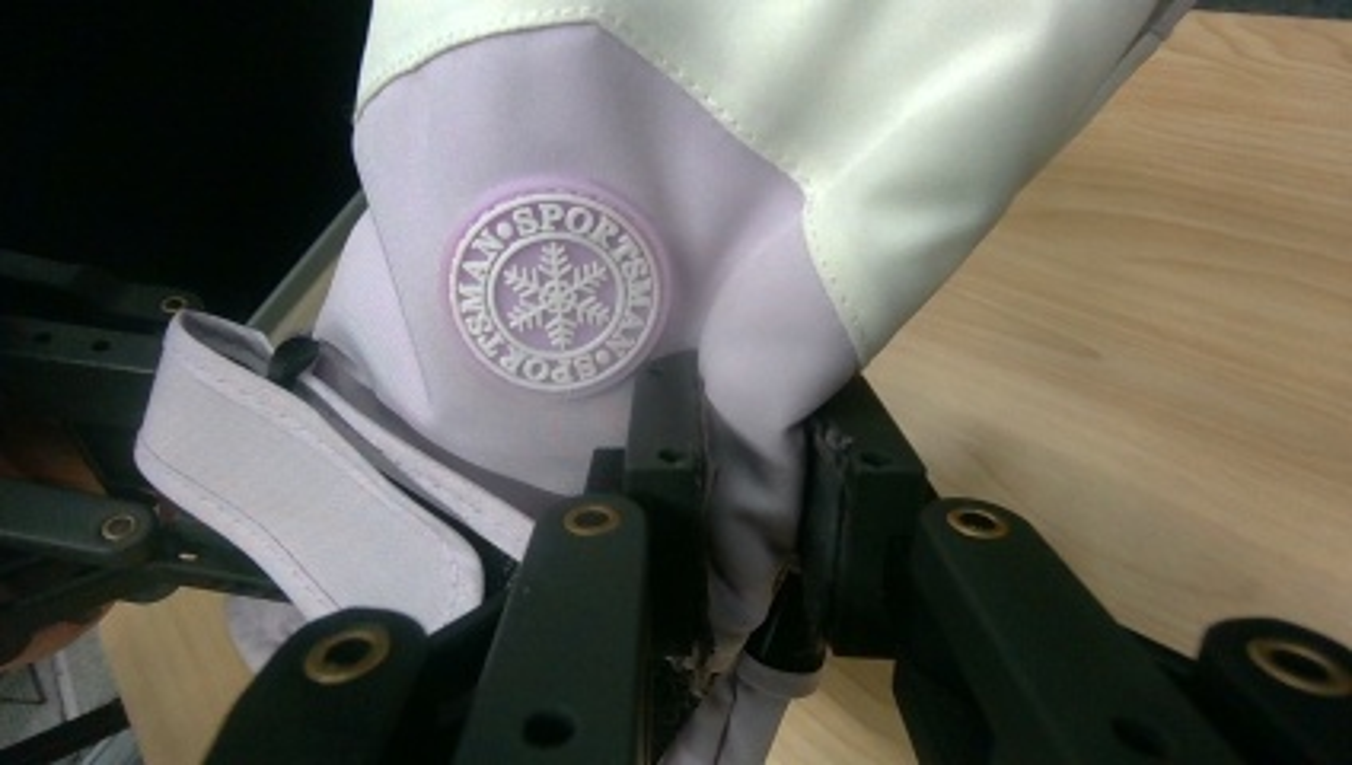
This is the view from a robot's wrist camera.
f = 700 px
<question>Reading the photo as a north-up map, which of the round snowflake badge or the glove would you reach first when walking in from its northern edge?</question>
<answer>The glove.</answer>
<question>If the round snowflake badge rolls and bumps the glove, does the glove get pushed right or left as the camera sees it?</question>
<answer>Right.</answer>
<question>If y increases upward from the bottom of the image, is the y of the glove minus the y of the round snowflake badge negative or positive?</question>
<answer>Positive.</answer>
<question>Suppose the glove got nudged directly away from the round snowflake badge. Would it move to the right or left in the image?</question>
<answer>Right.</answer>
